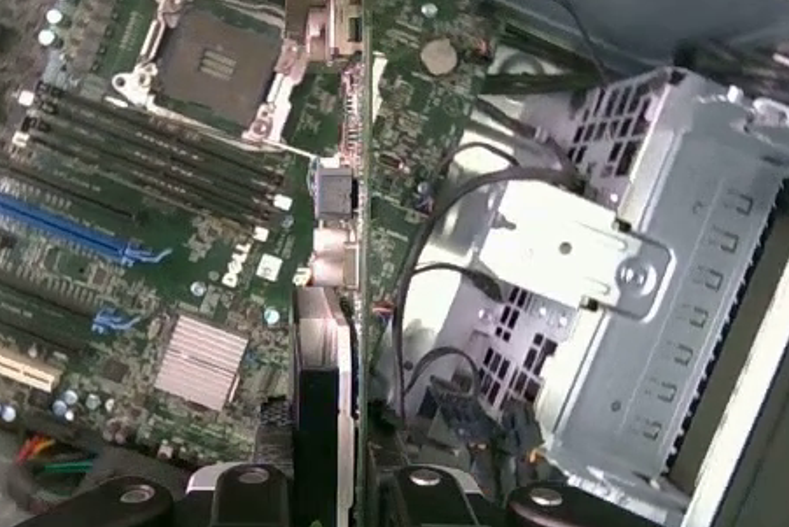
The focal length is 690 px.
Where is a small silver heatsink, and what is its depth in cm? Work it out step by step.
Pixel: (200, 361)
Edges: (164, 349), (237, 376)
Apparent size = √((237 − 164)² + (376 − 349)²) = 78 px
True size ≈ 4.3 cm
Distance from the camera = focal length × true size ÷ apparent size = 690 × 4.3 ÷ 78 = 38.0 cm
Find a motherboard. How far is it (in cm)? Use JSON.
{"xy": [86, 189], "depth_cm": 38.7}
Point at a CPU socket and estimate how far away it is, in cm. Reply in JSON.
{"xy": [210, 49], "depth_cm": 38.5}
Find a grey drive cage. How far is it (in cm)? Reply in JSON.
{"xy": [644, 242], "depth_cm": 31.8}
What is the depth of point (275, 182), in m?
0.388
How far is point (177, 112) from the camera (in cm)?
38.7
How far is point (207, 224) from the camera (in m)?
0.391
